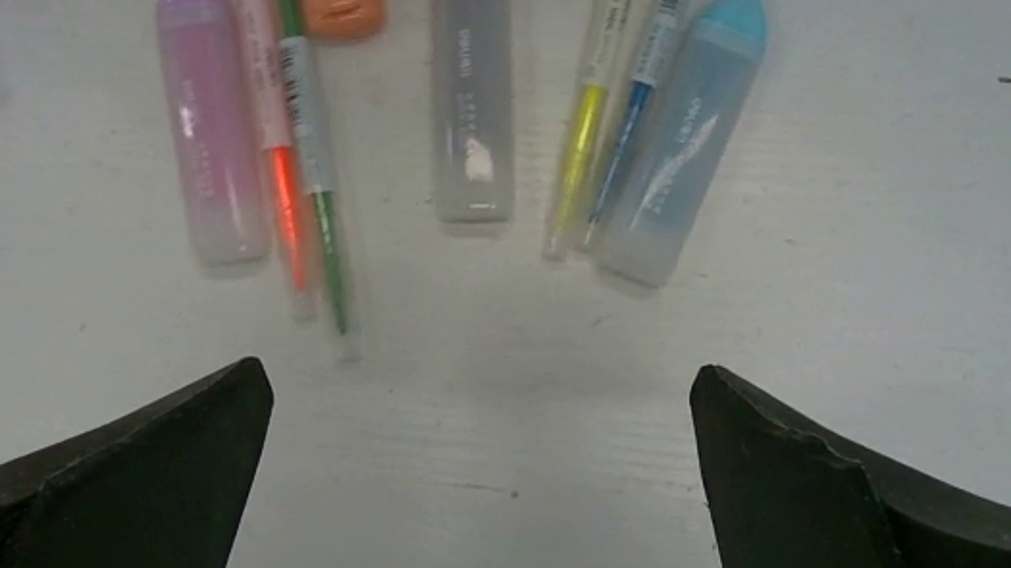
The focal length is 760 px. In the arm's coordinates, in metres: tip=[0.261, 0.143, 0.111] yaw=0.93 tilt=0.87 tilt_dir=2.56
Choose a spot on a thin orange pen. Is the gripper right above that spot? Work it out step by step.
Thin orange pen: at (260, 37)
Going straight down, the gripper lands at: (511, 347)
Gap right in the picture: about -0.077 m
Gap up in the picture: about 0.096 m
Picture right, in the arm's axes = (cos(yaw), sin(yaw)) = (cos(0.93), sin(0.93)) = (0.598, 0.802)
Picture up, in the arm's axes = (-sin(yaw), cos(yaw)) = (-0.802, 0.598)
Move = gap right * picture right + gap up * picture up = -0.077 * (0.598, 0.802) + 0.096 * (-0.802, 0.598) = (-0.123, -0.004) m
New position = tip + move = (0.261, 0.143) + (-0.123, -0.004) = (0.138, 0.139) m
Distance to move = sqrt((-0.123)^2 + (-0.004)^2) = 0.123 m
Lined up (within 0.02 m)? 0.123 >= 0.02, so no
